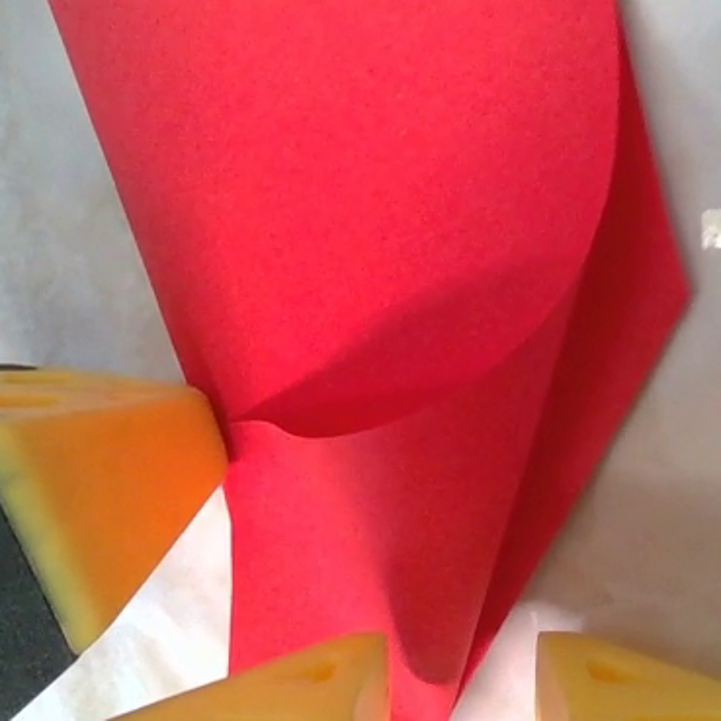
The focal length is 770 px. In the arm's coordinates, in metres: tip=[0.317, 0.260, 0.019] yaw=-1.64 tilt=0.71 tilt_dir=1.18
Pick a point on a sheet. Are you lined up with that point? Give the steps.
Sheet: pixel (364, 194)
Spot straight below the gripper: (511, 632)
Error right in the image: about -0.021 m
Error up in the image: about 0.056 m
Image right, in the arm's axes = (cos(yaw), sin(yaw)) = (cos(-1.64), sin(-1.64)) = (-0.069, -0.998)
Image up, in the arm's axes = (-sin(yaw), cos(yaw)) = (0.998, -0.069)
Move = error right * image right + error up * image up = -0.021 * (-0.069, -0.998) + 0.056 * (0.998, -0.069) = (0.057, 0.017) m
New position = tip + move = (0.317, 0.260) + (0.057, 0.017) = (0.374, 0.277) m
Distance to move = sqrt(0.057^2 + 0.017^2) = 0.059 m
Lined up (within 0.02 m)? 0.059 >= 0.02, so no
